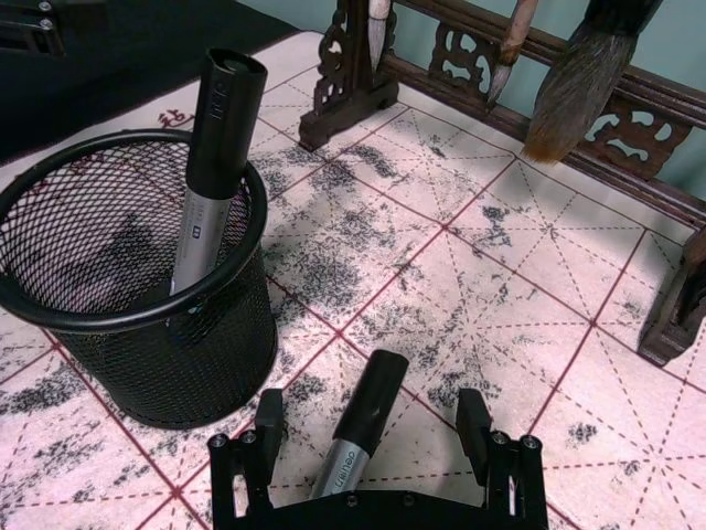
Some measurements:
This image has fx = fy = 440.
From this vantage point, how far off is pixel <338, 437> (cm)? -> 17.6 cm
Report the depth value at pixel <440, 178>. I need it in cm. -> 29.7 cm
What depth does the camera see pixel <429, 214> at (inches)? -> 10.8 in
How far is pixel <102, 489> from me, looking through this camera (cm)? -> 17.1 cm
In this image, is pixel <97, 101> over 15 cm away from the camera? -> yes
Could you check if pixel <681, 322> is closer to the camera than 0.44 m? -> yes
